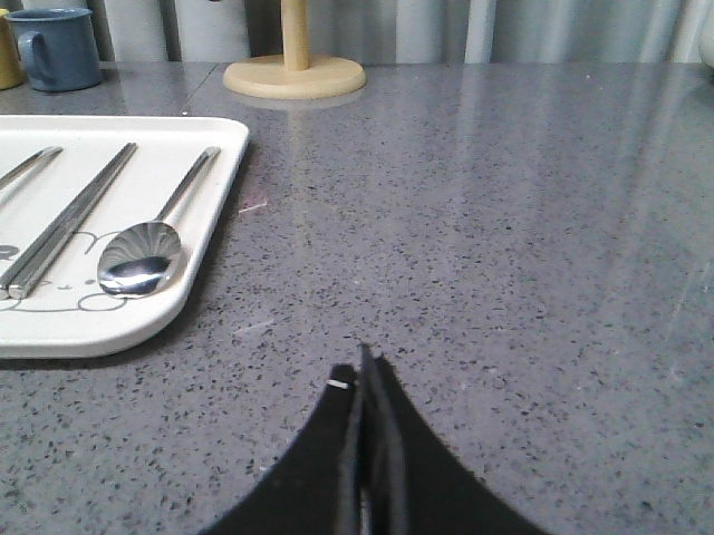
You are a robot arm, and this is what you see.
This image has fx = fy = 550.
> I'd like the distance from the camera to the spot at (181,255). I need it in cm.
Maybe 27.7 cm.
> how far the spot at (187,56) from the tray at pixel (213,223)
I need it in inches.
Straight line: 17.7 in.
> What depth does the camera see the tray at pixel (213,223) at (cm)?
It's 28.8 cm away.
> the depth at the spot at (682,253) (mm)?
About 284 mm.
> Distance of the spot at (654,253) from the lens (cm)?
28.4 cm from the camera.
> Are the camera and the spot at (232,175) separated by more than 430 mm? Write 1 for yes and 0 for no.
0
